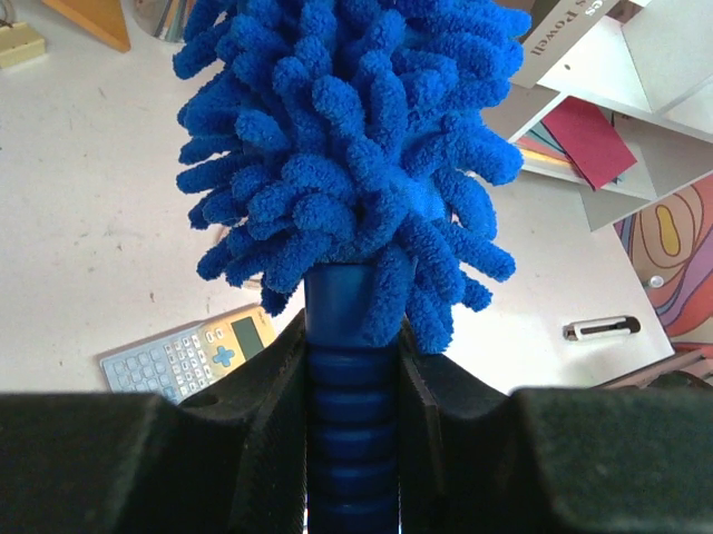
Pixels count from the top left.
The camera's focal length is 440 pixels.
Q1. Please identify which of the surface at (322, 106) and the surface at (689, 168) is nearest the camera.
A1. the surface at (322, 106)

Q2. how far the surface at (513, 128) from the surface at (398, 58)
Report lengths in cm.
A2. 45.9 cm

Q3. Where along the depth axis is the surface at (77, 162), counting from the camera in cm?
A3. 46.6 cm

Q4. What distance is the surface at (393, 264) from the camera at in cm?
A4. 9.7 cm

Q5. Work out how far the surface at (398, 58) is from the camera's viewpoint. Report lengths in cm.
A5. 9.7 cm

Q6. From where the camera stands, is the surface at (513, 128) or the surface at (72, 353) closer?
A6. the surface at (72, 353)

